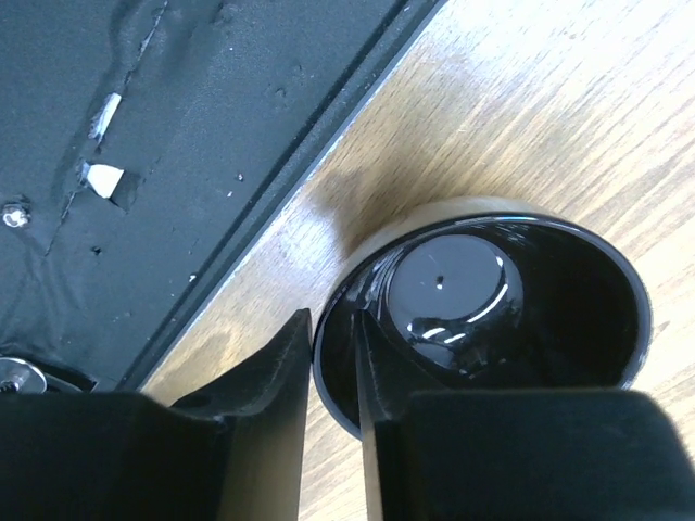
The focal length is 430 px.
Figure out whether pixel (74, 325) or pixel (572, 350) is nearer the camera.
pixel (572, 350)
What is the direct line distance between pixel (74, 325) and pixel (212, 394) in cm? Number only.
17.8
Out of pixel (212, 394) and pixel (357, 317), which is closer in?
pixel (212, 394)
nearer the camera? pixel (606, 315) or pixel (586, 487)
pixel (586, 487)
